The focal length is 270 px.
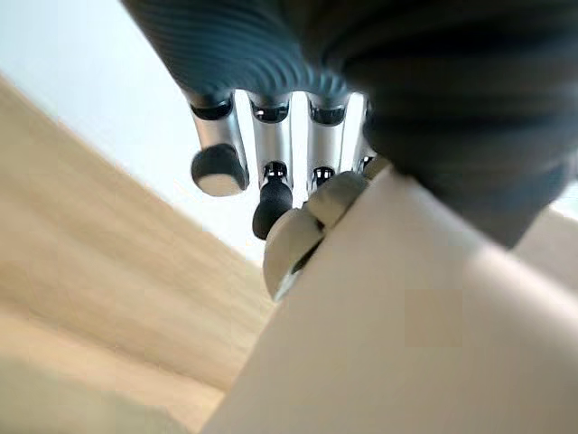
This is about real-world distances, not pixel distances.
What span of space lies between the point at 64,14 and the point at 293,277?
6.28 inches

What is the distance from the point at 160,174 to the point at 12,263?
0.076 metres

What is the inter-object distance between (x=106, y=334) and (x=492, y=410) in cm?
11.7

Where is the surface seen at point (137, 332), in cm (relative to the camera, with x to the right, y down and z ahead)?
(-6.2, 4.2, 10.7)

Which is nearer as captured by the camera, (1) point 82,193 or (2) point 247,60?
(2) point 247,60

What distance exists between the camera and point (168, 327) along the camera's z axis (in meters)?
0.113

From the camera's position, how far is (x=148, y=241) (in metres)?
0.108

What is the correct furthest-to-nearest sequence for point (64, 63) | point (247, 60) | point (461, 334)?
1. point (64, 63)
2. point (247, 60)
3. point (461, 334)

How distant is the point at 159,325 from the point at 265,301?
0.161ft

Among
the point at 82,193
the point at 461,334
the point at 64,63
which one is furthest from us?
the point at 64,63

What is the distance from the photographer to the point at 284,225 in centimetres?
7.5

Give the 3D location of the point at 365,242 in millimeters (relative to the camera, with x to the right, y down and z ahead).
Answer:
(15, 4, 60)

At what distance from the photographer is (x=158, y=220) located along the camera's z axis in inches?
4.33

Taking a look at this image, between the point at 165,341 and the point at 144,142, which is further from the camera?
the point at 144,142

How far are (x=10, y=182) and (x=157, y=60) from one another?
0.096 meters

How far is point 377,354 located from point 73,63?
17.1 cm

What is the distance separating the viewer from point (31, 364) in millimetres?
77

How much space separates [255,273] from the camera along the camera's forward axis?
0.136 meters

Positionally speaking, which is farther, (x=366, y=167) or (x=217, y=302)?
(x=217, y=302)

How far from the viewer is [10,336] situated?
0.256 feet

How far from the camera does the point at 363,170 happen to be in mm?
81

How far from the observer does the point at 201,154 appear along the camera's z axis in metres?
0.094

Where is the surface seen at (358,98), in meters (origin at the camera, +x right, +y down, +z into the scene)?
(0.050, -0.100, 0.213)
